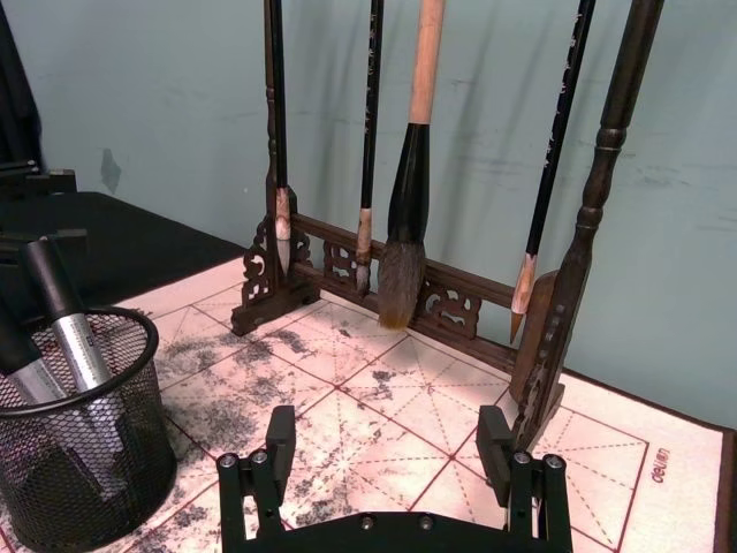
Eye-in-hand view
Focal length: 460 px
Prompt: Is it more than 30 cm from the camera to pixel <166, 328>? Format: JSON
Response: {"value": true}

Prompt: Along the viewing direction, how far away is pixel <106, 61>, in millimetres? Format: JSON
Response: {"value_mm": 653}

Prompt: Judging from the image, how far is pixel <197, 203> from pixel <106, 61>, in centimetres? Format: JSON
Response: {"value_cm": 25.4}

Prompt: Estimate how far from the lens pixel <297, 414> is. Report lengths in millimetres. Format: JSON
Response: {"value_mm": 320}

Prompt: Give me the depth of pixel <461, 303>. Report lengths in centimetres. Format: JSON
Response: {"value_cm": 30.4}

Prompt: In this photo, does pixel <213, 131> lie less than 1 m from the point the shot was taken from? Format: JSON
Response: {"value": true}

